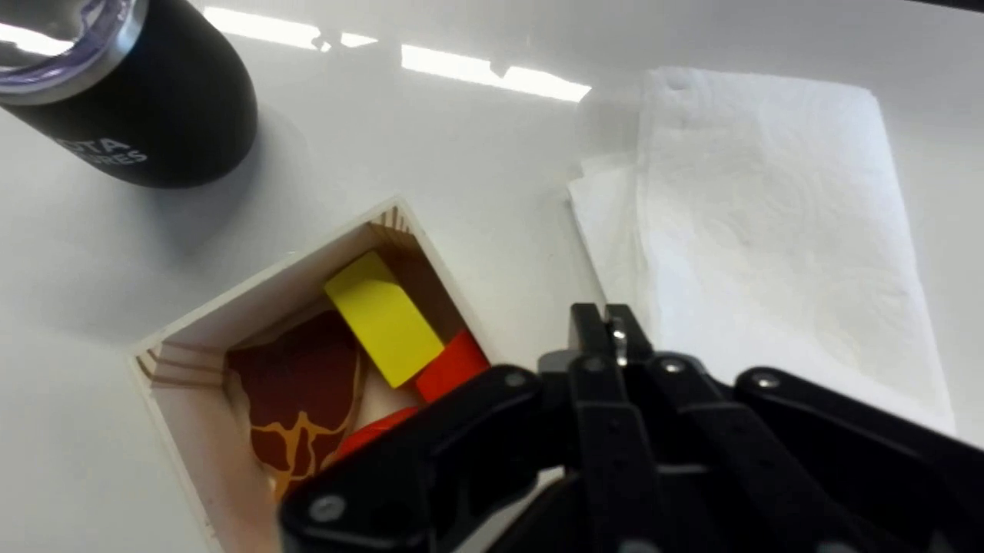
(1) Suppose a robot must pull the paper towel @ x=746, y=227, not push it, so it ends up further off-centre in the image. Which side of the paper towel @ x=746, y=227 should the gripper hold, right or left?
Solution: Right
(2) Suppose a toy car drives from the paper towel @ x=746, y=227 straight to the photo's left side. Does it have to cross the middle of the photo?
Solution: Yes
